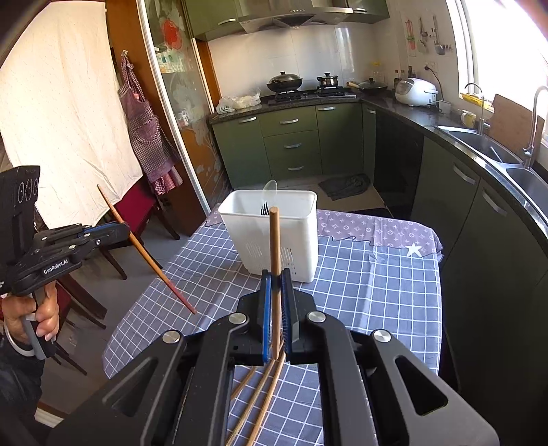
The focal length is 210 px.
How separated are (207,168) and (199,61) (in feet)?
3.362

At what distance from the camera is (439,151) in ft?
2.083

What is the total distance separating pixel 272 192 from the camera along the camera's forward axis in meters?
0.321

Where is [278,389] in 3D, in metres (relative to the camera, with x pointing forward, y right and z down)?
(0.233, 0.009, 0.230)

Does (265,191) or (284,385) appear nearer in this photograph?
(284,385)

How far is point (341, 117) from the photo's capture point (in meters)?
1.488

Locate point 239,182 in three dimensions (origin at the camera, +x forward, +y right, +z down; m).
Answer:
(1.968, -0.308, -0.419)

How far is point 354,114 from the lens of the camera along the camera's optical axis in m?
1.458

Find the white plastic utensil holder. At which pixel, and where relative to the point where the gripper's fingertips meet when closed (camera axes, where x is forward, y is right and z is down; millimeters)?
(291,220), offset (138, 23, -44)

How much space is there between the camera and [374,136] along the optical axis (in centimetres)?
135.3

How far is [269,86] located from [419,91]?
3.979 ft

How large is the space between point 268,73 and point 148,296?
2107 millimetres

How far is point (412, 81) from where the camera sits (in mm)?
937

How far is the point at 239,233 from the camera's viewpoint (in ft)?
1.069

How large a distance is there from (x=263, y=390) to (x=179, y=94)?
5.083 ft

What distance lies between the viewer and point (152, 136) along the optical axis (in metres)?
1.038

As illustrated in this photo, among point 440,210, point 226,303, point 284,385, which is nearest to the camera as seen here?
point 284,385

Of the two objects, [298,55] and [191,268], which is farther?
[298,55]
